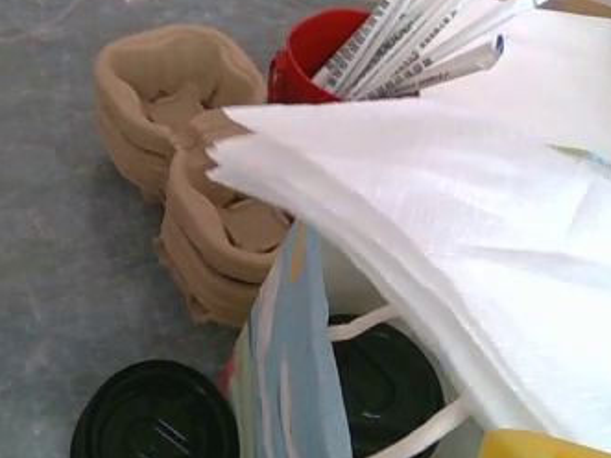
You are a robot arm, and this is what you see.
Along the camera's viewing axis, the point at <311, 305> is 23.3 cm out.
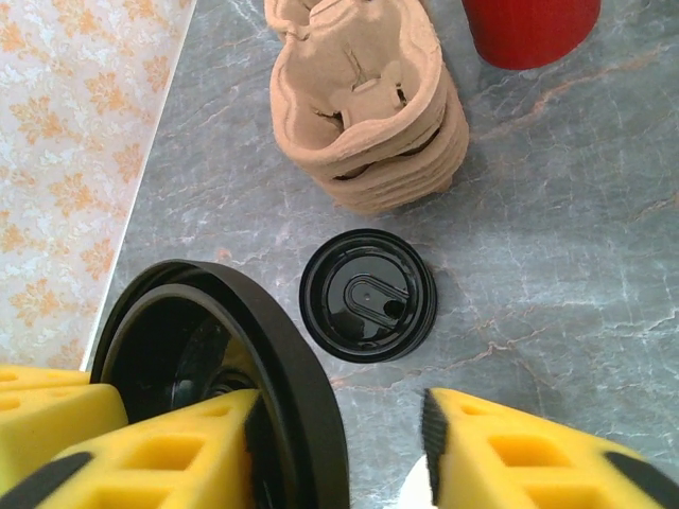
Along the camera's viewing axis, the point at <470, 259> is 30.5 cm out.
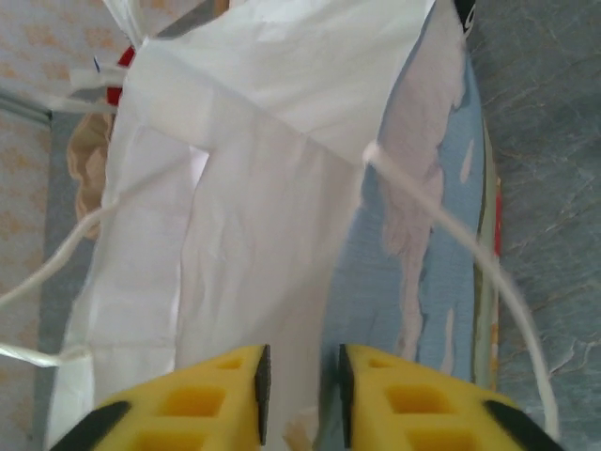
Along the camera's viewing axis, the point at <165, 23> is 61.7 cm out.
